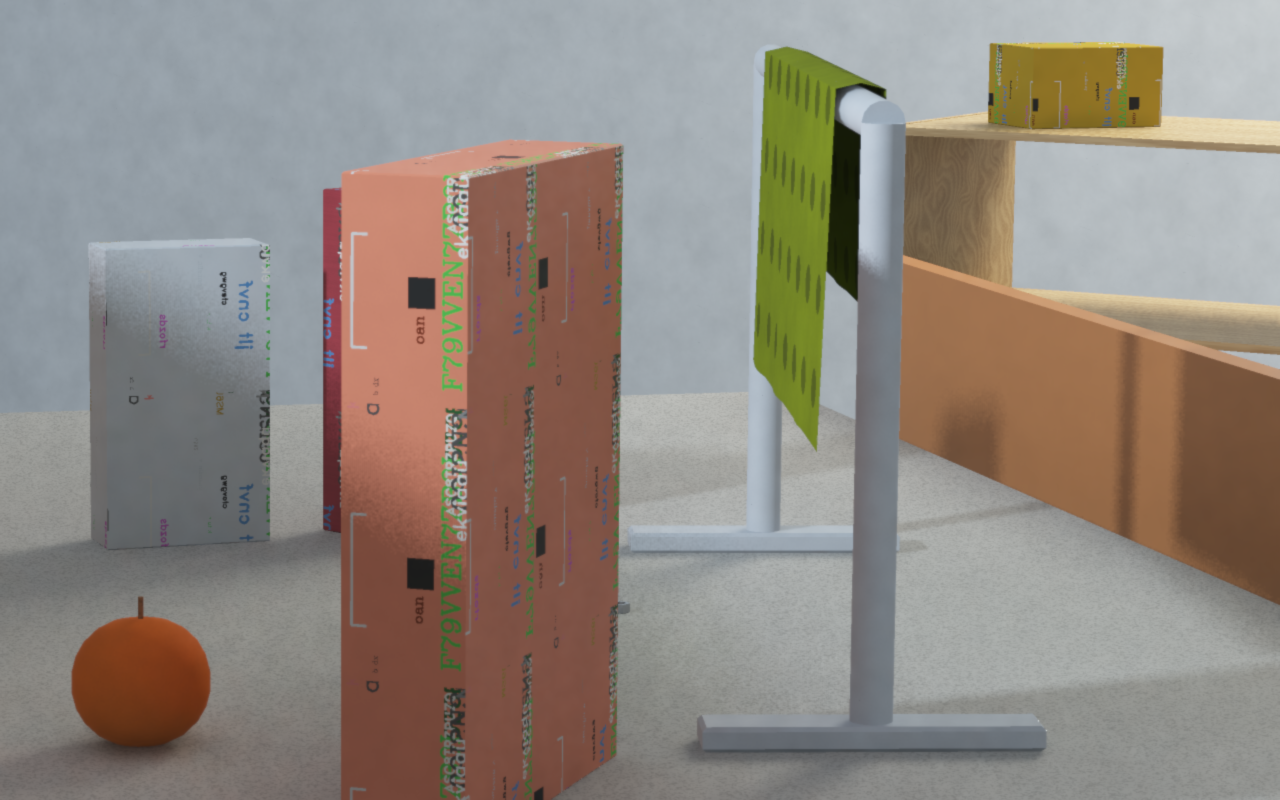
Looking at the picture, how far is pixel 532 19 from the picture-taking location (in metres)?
5.457

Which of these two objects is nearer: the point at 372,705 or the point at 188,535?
the point at 372,705

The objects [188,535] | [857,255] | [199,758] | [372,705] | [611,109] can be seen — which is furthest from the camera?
[611,109]

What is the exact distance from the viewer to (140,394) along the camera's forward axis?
2269mm

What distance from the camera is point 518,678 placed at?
1640mm

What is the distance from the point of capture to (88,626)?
2.054m

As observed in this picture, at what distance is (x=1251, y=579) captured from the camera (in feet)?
7.693

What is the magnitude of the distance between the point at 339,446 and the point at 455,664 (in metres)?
0.766

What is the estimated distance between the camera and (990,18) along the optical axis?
201.74 inches

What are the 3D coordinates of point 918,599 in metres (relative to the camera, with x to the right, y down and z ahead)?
(0.155, 0.111, 2.156)

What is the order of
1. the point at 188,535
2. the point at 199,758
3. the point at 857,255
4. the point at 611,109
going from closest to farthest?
the point at 199,758 < the point at 857,255 < the point at 188,535 < the point at 611,109

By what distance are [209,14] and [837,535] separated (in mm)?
3566

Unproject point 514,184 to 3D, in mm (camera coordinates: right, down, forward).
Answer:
(-52, -89, 1602)

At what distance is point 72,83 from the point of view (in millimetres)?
5851

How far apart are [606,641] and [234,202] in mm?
4049

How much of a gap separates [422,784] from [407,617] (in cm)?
7.0

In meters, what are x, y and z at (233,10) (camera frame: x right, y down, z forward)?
(-0.599, -0.574, 5.696)

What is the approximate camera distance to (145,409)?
2272 mm

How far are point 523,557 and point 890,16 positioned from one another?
3.623 meters

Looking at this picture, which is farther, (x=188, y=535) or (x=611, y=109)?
(x=611, y=109)

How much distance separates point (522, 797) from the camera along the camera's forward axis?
1.653 m

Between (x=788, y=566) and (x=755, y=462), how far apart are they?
7.4 centimetres

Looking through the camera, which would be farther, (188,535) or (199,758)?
(188,535)
